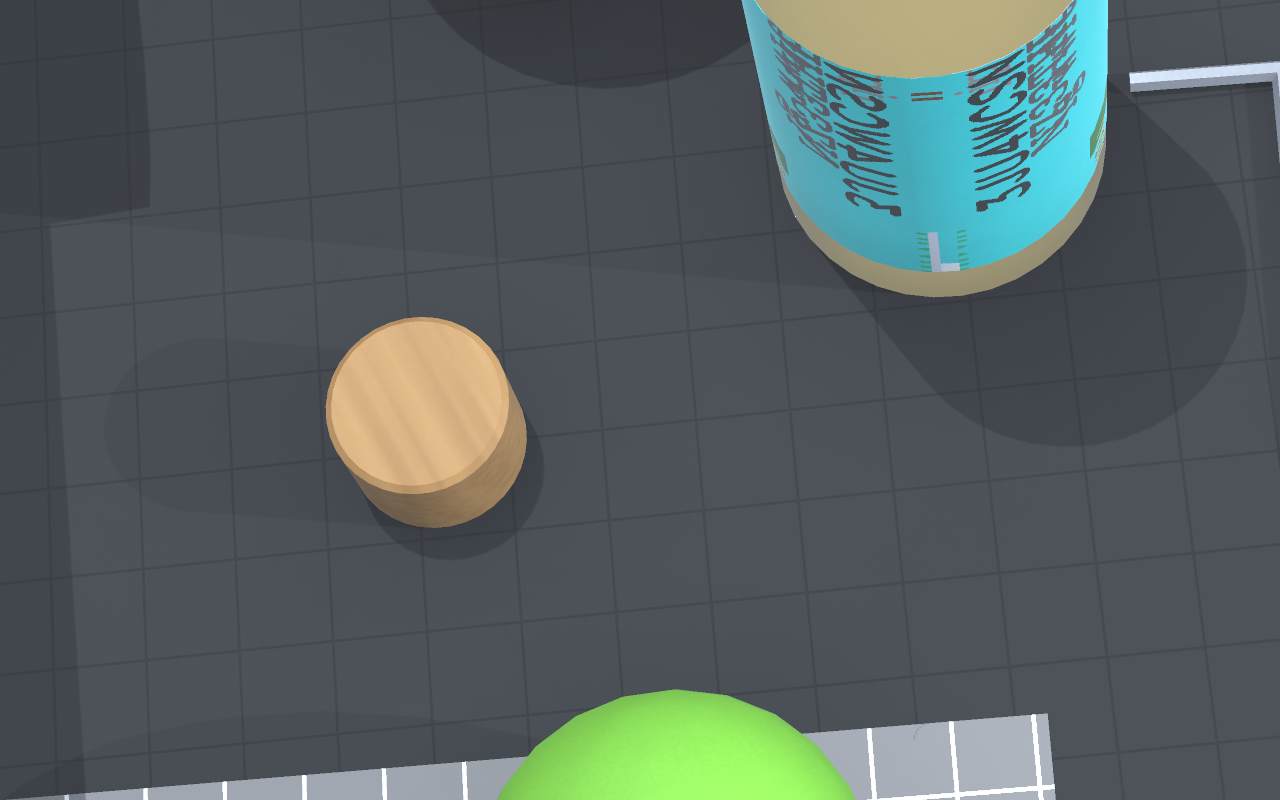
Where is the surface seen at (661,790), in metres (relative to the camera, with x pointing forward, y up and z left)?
(0.646, -0.067, -0.004)

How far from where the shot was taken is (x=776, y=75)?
66.2 cm

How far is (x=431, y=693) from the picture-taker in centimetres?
72.4

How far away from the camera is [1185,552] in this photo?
715 mm

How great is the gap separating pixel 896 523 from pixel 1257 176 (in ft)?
0.325

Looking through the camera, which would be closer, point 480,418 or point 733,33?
point 480,418

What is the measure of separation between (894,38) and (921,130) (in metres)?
0.040

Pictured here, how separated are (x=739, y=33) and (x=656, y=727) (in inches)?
6.57

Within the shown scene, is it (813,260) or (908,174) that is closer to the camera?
(908,174)

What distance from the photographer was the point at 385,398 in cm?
71.5

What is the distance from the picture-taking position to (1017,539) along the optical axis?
0.720 metres

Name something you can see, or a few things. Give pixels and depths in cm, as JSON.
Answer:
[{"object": "cylinder", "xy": [426, 422], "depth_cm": 71.2}]

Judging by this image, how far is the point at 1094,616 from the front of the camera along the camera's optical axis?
2.340 feet

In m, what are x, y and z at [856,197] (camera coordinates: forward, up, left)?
(0.693, 0.037, -0.040)

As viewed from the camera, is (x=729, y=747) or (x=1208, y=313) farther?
(x=1208, y=313)

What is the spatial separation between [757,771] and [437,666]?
9.7cm

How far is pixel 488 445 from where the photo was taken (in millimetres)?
710

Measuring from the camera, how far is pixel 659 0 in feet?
2.500
